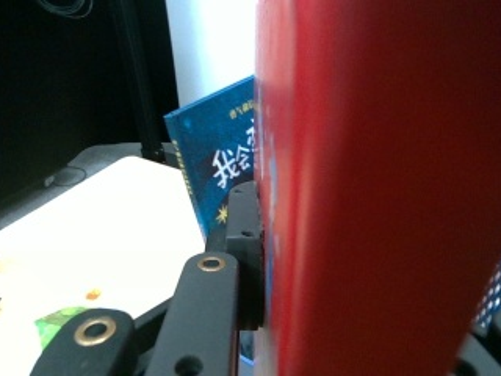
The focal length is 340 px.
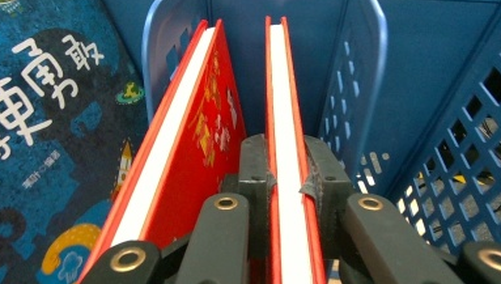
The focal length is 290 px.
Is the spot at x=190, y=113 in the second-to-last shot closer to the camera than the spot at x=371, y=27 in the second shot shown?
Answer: No
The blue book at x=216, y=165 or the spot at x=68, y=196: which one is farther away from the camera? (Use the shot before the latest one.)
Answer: The spot at x=68, y=196
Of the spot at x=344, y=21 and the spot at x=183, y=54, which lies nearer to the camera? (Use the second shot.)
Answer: The spot at x=183, y=54
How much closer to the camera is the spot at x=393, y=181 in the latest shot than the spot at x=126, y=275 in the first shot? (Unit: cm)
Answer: 25 centimeters
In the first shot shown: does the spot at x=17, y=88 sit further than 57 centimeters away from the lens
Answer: Yes
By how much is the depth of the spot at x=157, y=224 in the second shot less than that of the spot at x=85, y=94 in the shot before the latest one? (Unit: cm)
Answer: 164 centimeters
